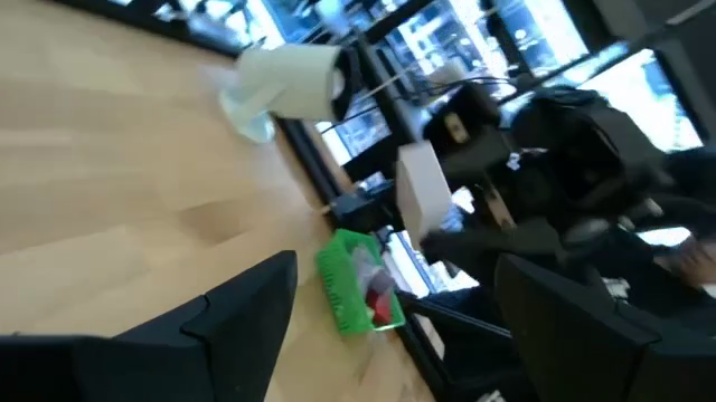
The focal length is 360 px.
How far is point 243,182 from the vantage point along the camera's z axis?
48.9 centimetres

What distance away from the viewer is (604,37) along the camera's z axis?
2759 millimetres

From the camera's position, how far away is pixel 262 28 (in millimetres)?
2986

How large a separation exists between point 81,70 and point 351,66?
0.325m

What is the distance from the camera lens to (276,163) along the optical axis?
0.588 meters

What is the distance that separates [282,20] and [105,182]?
3090mm

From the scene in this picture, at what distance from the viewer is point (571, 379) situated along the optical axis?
0.073m

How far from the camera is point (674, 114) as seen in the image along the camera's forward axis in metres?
2.750

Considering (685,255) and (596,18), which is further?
(596,18)

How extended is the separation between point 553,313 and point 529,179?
18.4 centimetres

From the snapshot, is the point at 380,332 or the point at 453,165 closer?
the point at 453,165

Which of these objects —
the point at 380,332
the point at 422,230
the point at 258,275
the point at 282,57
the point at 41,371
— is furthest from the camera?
the point at 380,332

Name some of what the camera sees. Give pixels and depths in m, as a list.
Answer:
- clock (423, 192): 0.169 m

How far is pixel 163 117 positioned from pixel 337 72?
0.236m

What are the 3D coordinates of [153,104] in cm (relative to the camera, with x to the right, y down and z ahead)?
(-23.9, -11.5, 41.3)

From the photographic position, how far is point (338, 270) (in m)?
0.519

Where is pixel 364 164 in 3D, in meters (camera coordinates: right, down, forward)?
(0.008, -0.116, 1.053)

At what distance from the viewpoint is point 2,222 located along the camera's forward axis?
9.46 inches
